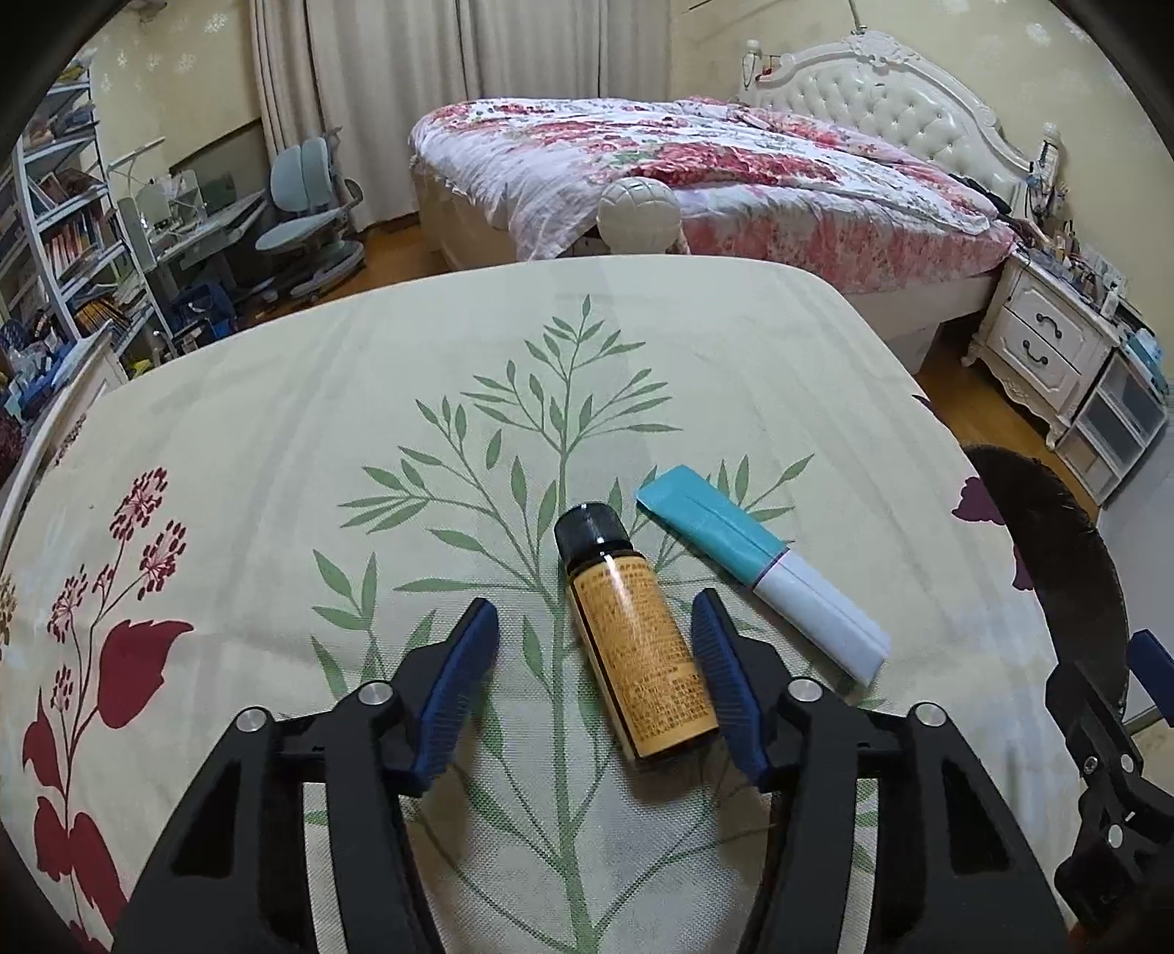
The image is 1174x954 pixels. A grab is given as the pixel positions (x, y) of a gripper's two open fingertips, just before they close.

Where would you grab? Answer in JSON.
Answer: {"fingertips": [[541, 652], [700, 611]]}

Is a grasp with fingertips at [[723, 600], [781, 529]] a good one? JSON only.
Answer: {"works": true}

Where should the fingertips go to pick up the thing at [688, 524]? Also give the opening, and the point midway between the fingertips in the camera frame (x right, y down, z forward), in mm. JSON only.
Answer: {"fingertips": [[745, 627], [817, 558]], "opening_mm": 35, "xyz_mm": [58, 29, 124]}

